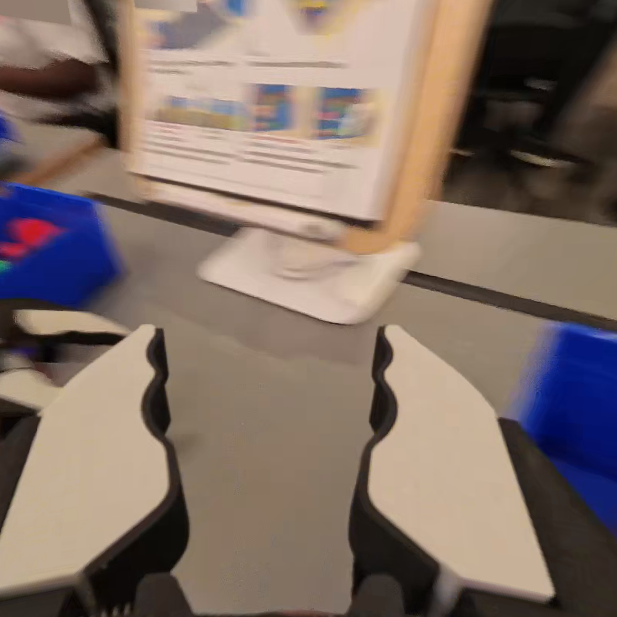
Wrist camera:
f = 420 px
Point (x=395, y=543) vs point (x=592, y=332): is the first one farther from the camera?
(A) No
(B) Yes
(A)
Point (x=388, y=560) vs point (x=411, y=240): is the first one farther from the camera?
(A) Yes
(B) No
(B)
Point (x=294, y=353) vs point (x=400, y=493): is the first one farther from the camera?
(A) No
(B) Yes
(B)
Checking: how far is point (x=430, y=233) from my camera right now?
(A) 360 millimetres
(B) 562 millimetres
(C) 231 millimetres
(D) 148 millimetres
(B)
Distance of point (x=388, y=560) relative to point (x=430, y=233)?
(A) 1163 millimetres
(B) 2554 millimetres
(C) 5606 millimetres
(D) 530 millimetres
(D)
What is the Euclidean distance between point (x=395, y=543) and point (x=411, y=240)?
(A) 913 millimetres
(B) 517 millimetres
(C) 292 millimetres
(B)
